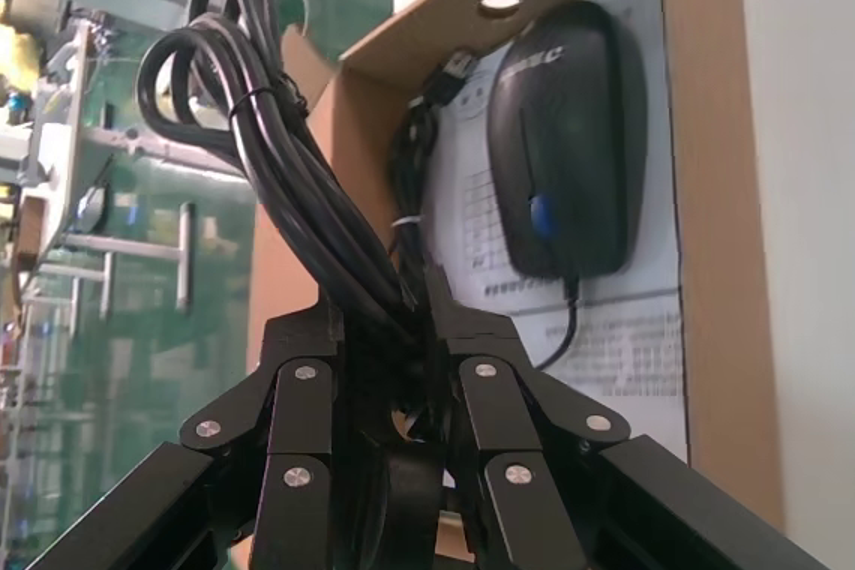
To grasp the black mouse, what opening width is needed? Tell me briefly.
Around 5.6 cm, I'd say.
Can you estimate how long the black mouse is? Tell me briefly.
Estimated 10.1 cm.
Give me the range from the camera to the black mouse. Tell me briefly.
22.9 cm or so.
